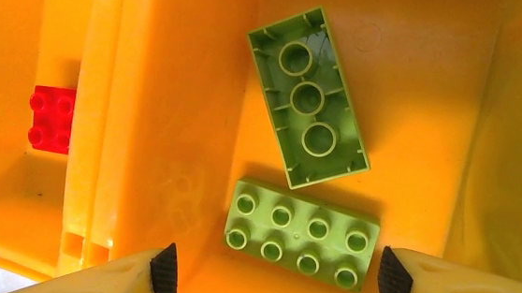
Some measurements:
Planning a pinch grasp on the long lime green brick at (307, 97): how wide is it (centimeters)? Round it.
3cm

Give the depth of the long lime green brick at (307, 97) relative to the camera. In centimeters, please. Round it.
14cm

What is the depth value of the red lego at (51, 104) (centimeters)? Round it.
17cm

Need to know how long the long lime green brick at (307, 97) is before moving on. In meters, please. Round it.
0.06m

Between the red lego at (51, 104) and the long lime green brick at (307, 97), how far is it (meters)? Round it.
0.12m

